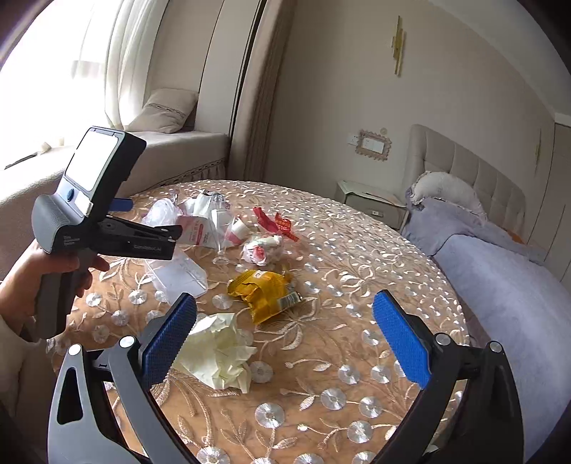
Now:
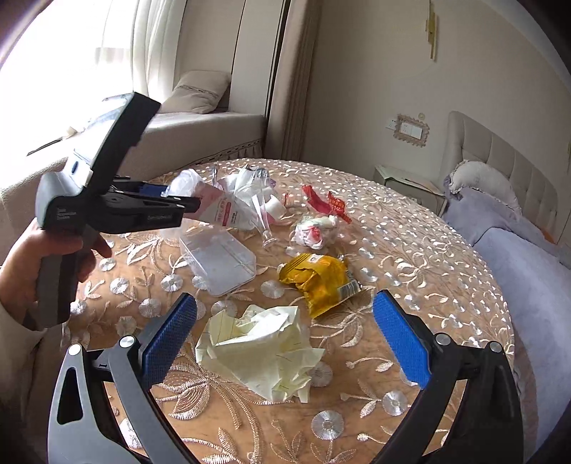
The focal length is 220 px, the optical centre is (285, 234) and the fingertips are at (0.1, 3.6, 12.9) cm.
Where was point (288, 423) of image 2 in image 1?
[235, 413]
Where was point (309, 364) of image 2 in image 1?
[242, 358]
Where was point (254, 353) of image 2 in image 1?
[197, 348]
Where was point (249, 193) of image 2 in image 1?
[204, 216]
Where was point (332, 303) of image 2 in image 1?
[272, 313]
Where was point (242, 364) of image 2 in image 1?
[189, 358]
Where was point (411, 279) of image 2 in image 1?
[354, 290]
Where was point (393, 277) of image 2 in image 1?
[335, 288]
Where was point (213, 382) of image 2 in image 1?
[172, 377]
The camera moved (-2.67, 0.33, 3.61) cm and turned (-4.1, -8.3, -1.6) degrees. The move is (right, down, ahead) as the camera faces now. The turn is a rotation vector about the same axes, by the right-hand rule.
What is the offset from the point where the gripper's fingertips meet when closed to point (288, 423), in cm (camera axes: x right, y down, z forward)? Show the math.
Same point in image 1: (235, 413)
Lens distortion: too large to triangulate
Depth by eye ≈ 11.0 cm
Right of the camera ≈ 0.3 cm
Down from the camera ≈ 13.1 cm
Offset = (right, down, depth) - fingertips = (0.3, 13.1, 11.0) - (0.1, 3.6, 12.9) = (0.2, 9.5, -1.9) cm
If I closed now, would that point be between the fingertips? no
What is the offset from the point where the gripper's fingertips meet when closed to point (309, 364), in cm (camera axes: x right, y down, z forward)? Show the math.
Same point in image 1: (242, 358)
Lens distortion: too large to triangulate
Depth by eye ≈ 11.5 cm
Right of the camera ≈ 1.5 cm
Down from the camera ≈ 7.8 cm
Offset = (right, down, depth) - fingertips = (1.5, 7.8, 11.5) - (0.1, 3.6, 12.9) = (1.4, 4.2, -1.4) cm
If I closed now, would that point be between the fingertips? no
